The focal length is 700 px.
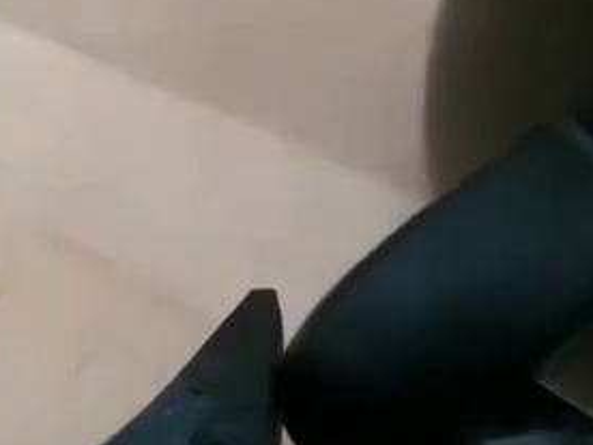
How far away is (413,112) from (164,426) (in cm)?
12.7

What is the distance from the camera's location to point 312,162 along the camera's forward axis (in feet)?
0.57

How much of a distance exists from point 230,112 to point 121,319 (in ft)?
0.20

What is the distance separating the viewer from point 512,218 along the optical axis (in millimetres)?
73

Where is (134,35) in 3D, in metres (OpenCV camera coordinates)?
(-0.045, -0.052, 0.189)

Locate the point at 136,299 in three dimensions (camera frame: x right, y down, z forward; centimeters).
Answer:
(-4.0, 1.9, 17.3)

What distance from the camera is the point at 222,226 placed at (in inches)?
6.87

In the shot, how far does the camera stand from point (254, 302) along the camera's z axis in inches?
3.90

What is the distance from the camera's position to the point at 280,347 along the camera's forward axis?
0.08 metres

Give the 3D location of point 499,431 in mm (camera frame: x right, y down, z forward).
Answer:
(18, 19, 65)

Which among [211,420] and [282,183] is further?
[282,183]

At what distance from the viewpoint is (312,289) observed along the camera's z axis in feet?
0.55

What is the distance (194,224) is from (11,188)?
53 mm

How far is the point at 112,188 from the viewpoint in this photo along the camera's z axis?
7.09 inches

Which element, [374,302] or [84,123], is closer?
[374,302]

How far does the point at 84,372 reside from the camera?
0.17 meters

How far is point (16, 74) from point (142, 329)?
8.2 cm

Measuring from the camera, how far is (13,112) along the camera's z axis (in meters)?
0.19

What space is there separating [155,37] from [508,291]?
14.3 cm

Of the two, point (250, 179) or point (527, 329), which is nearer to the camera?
point (527, 329)
